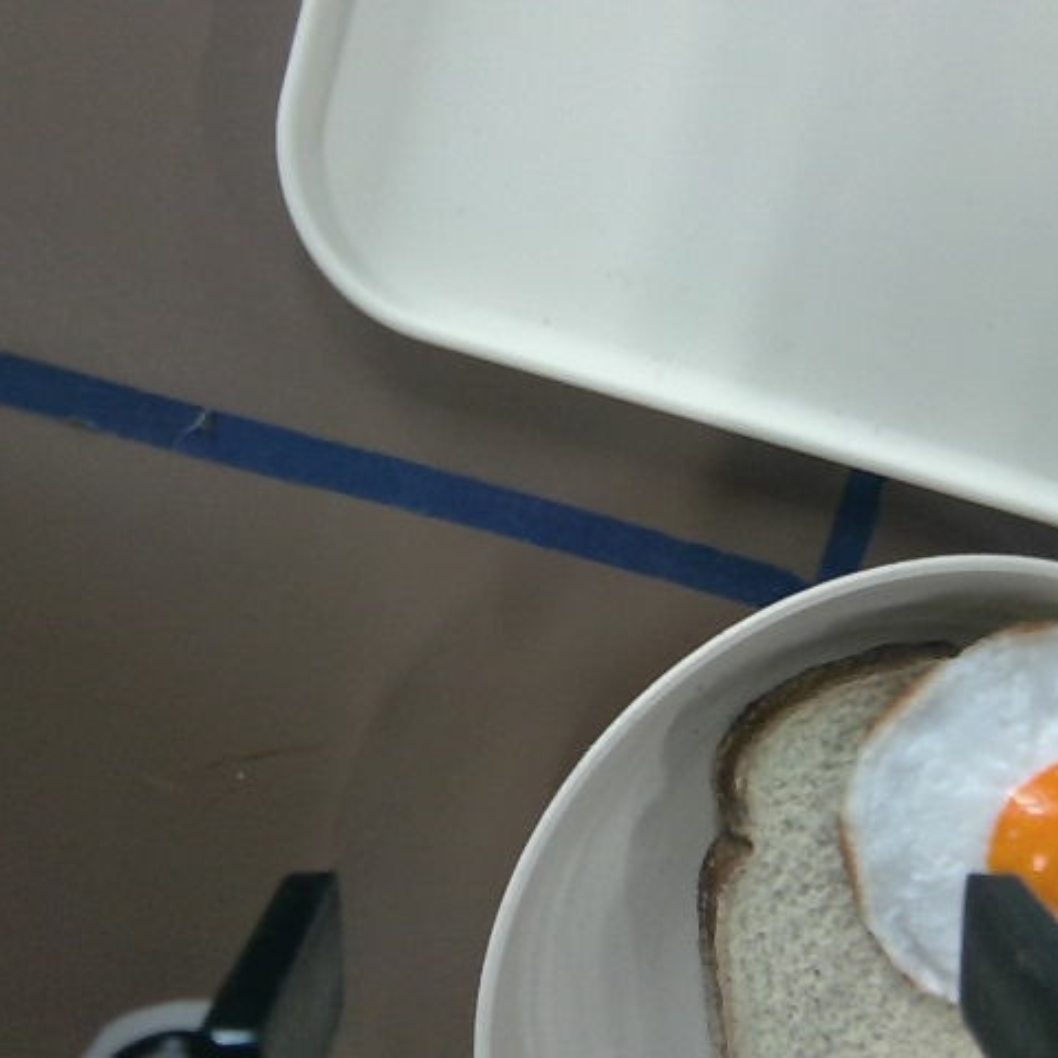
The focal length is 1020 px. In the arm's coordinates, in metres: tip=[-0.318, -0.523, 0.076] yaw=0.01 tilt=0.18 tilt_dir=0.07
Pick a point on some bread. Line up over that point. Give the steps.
Bread: pixel (801, 981)
Spot straight below the gripper: (586, 797)
Error right in the image ≈ 0.049 m
Error up in the image ≈ -0.047 m
Image right, in the arm's axes = (cos(yaw), sin(yaw)) = (cos(0.01), sin(0.01)) = (1.000, 0.010)
Image up, in the arm's axes = (-sin(yaw), cos(yaw)) = (-0.010, 1.000)
Move = error right · image right + error up · image up = 0.049 · (1.000, 0.010) + (-0.047) · (-0.010, 1.000) = (0.049, -0.047) m
Target = tip + move = (-0.318, -0.523) + (0.049, -0.047) = (-0.269, -0.570) m
Length of the move = √(0.049² + (-0.047)²) = 0.068 m
Lined up to begin with (within 0.02 m)? 0.068 ≥ 0.02, so no
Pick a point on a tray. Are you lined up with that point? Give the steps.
Tray: pixel (926, 243)
Spot straight below the gripper: (586, 797)
Error right in the image ≈ 0.079 m
Error up in the image ≈ 0.112 m
Image right, in the arm's axes = (cos(yaw), sin(yaw)) = (cos(0.01), sin(0.01)) = (1.000, 0.010)
Image up, in the arm's axes = (-sin(yaw), cos(yaw)) = (-0.010, 1.000)
Move = error right · image right + error up · image up = 0.079 · (1.000, 0.010) + 0.112 · (-0.010, 1.000) = (0.078, 0.113) m
Target = tip + move = (-0.318, -0.523) + (0.078, 0.113) = (-0.240, -0.410) m
Length of the move = √(0.078² + 0.113²) = 0.137 m
Lined up (within 0.02 m)? 0.137 ≥ 0.02, so no
